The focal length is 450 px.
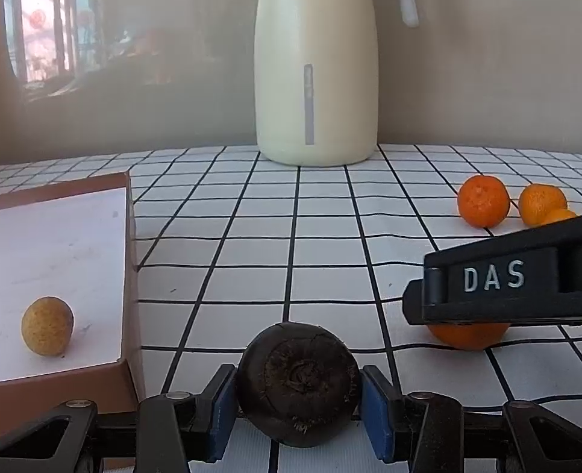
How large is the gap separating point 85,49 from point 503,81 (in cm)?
56.5

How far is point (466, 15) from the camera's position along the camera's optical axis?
0.50m

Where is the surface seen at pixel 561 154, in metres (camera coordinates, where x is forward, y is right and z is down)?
(0.517, 0.359, -0.115)

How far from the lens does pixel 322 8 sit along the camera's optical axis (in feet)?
1.28

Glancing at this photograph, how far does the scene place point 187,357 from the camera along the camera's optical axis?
0.623 ft

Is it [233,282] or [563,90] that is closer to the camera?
[233,282]

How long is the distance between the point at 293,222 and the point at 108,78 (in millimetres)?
399

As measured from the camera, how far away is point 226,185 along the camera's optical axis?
407mm

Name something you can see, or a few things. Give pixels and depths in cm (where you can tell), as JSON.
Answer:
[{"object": "dark brown round fruit", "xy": [299, 379], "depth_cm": 13.3}, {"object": "brown box", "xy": [129, 274]}, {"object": "yellowish round fruit", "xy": [47, 326], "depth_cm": 17.6}]

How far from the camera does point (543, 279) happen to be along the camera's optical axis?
80mm

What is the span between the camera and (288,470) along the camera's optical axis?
0.439 feet

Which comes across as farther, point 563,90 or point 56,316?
point 563,90

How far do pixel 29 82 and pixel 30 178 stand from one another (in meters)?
0.19

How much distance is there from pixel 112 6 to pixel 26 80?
0.17 meters

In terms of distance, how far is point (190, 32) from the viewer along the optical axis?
20.84 inches

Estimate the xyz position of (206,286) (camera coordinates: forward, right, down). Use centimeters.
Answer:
(24.7, -4.7, 2.7)

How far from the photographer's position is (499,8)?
1.601ft

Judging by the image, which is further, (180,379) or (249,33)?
(249,33)
